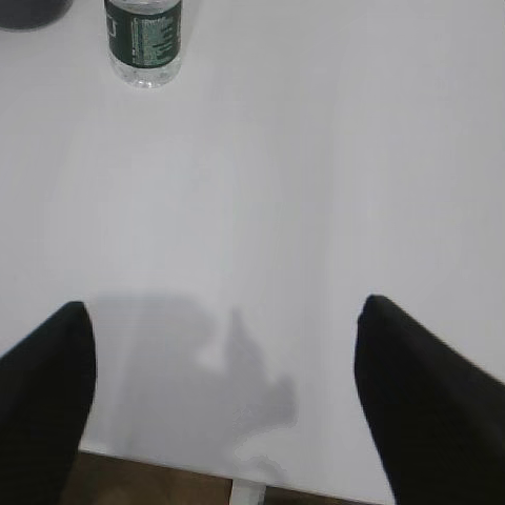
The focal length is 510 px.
Are the gripper fingertips closer than 70 centimetres to the black cup? Yes or no?
=> yes
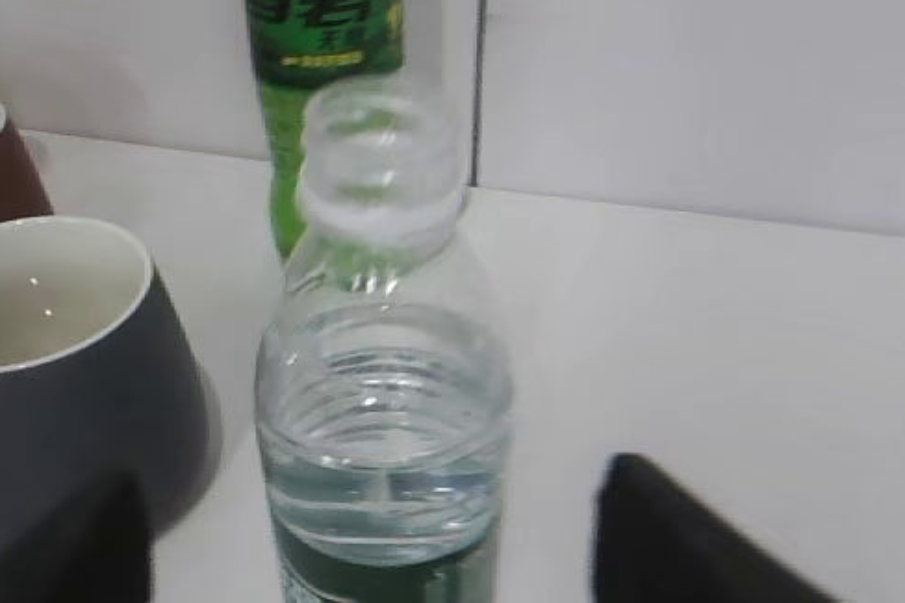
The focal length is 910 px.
Are the gripper fingertips closer than 7 centimetres to the black cup? Yes or no?
=> no
